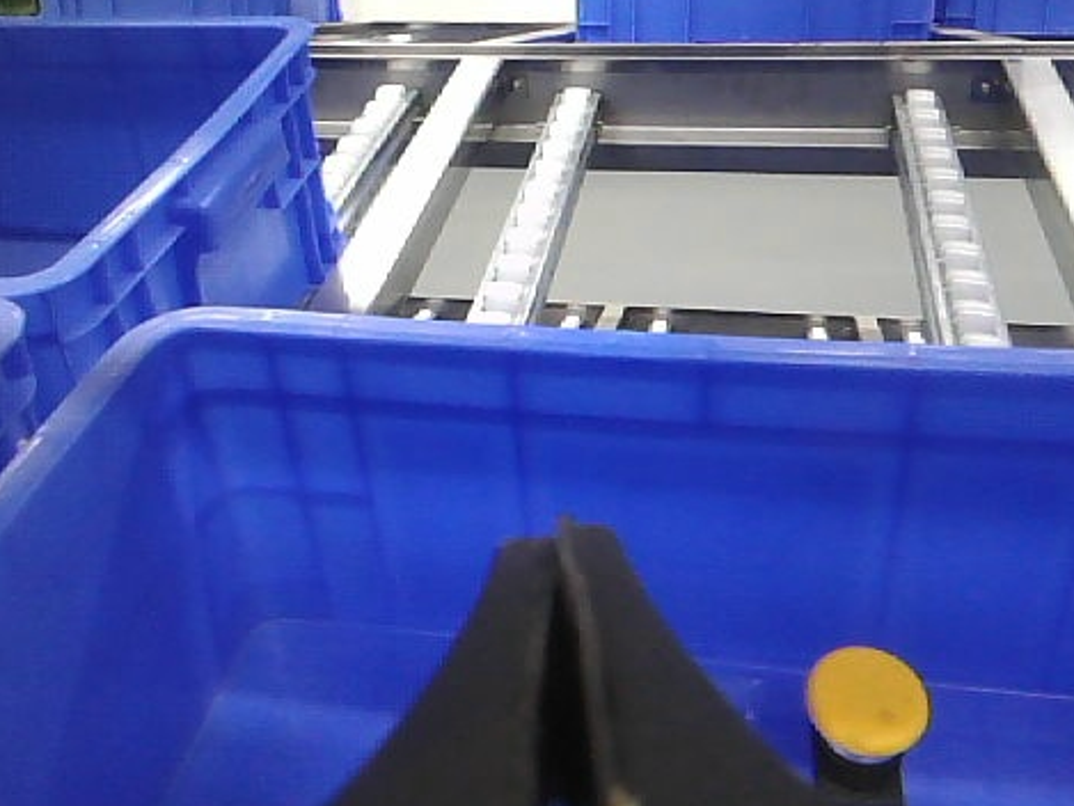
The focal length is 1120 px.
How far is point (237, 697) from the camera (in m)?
0.478
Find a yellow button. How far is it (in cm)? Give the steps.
Pixel: (866, 697)
Opposite edges: (807, 702), (928, 702)
Size in the image = 928 - 807 = 121 px
Real size ~ 3.8 cm
Depth = focal length * real size / size in the image = 1120 * 3.8 / 121 = 35.2 cm
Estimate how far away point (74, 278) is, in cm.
46.4
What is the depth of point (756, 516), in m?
0.426
